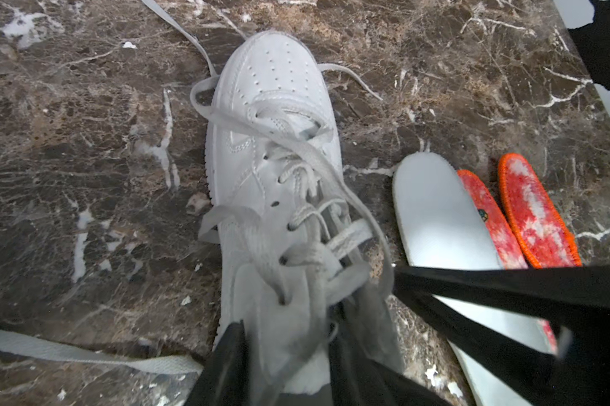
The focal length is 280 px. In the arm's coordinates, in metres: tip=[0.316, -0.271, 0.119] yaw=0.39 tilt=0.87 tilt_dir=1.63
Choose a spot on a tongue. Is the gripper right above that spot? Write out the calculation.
Tongue: at (297, 321)
Spot straight below the gripper: (283, 332)
Error right in the picture ≈ -0.003 m
Error up in the picture ≈ 0.004 m
Picture right, in the arm's axes = (cos(yaw), sin(yaw)) = (cos(0.39), sin(0.39)) = (0.925, 0.380)
Picture up, in the arm's axes = (-sin(yaw), cos(yaw)) = (-0.380, 0.925)
Move = error right × picture right + error up × picture up = -0.003 × (0.925, 0.380) + 0.004 × (-0.380, 0.925) = (-0.004, 0.003) m
Target = tip + move = (0.316, -0.271) + (-0.004, 0.003) = (0.312, -0.268) m
Length of the move = √((-0.004)² + 0.003²) = 0.005 m
Lined up (within 0.02 m)? 0.005 < 0.02, so yes
